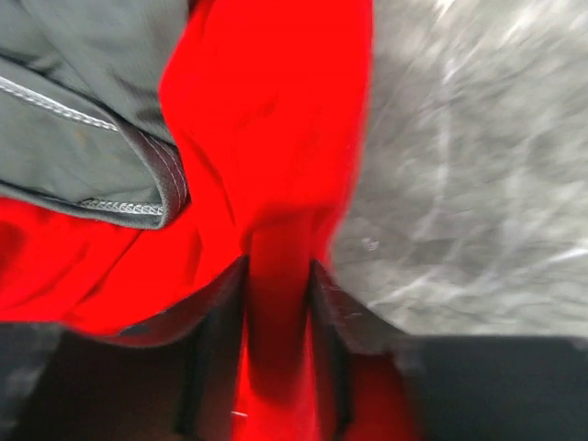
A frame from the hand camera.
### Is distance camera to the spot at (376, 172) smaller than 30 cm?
yes

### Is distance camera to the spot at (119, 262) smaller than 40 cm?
yes

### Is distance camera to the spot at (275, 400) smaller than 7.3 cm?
no

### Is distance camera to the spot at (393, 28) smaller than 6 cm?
no

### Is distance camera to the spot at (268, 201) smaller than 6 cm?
no

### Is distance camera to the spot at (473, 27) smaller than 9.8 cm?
no

